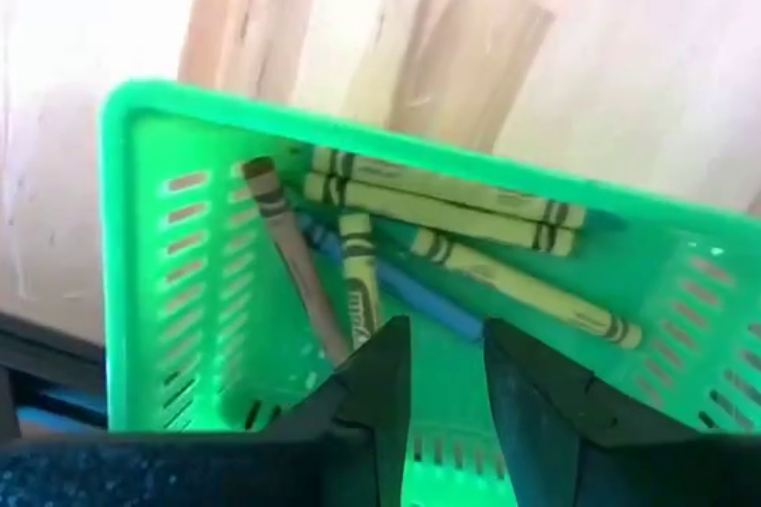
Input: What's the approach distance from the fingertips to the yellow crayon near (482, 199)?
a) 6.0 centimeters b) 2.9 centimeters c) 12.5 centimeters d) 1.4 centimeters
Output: b)
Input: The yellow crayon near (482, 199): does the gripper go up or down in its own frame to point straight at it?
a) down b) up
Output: b)
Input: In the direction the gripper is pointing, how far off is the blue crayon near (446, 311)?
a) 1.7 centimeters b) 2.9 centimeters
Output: b)
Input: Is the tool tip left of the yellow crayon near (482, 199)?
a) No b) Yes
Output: b)
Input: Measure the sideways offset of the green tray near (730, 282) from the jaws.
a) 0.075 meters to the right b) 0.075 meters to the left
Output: a)
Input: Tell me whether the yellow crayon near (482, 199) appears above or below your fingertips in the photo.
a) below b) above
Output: b)
